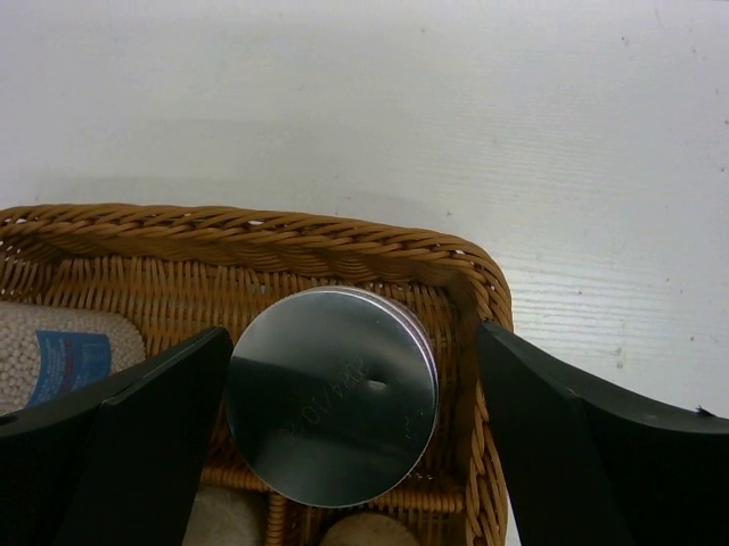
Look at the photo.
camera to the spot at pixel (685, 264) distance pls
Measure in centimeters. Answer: 27.2
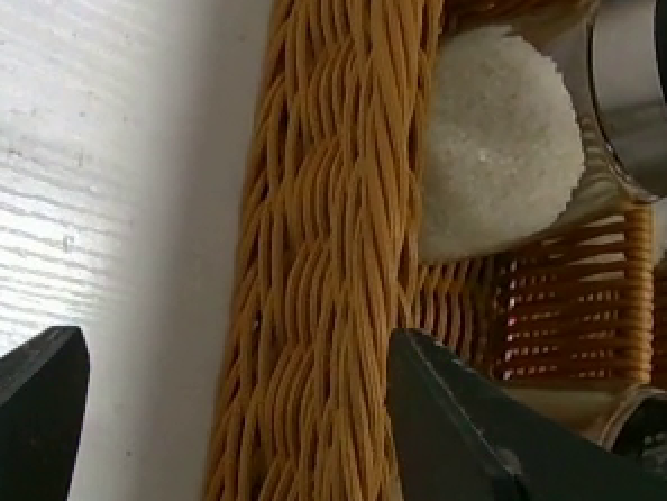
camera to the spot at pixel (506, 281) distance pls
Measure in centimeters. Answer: 28.7
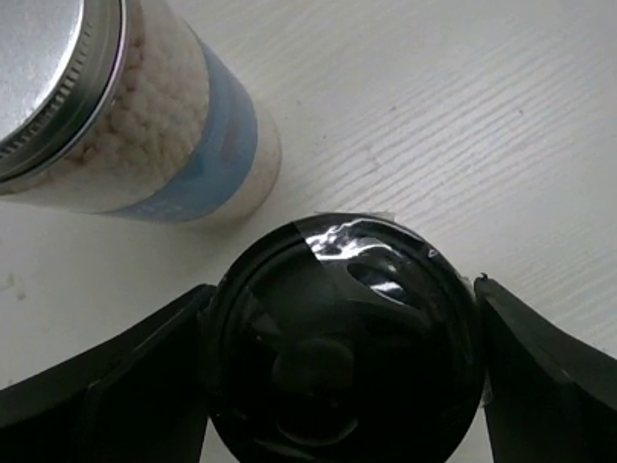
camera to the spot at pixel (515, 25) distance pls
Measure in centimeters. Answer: 23.1
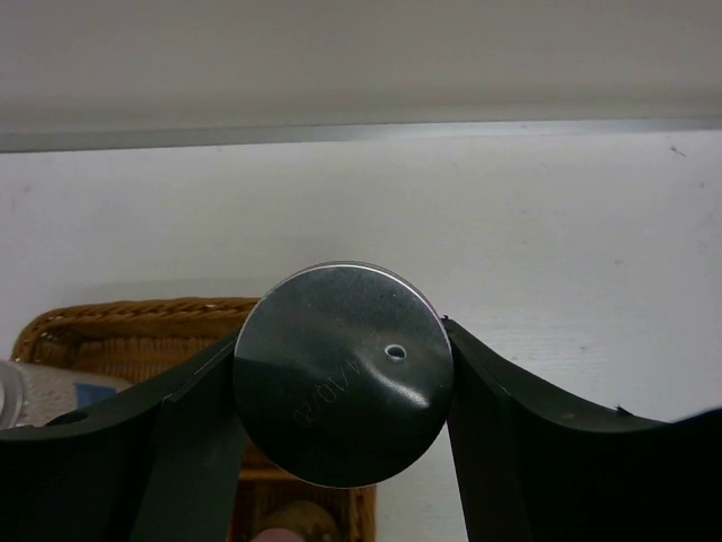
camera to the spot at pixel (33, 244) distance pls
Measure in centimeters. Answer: 45.5
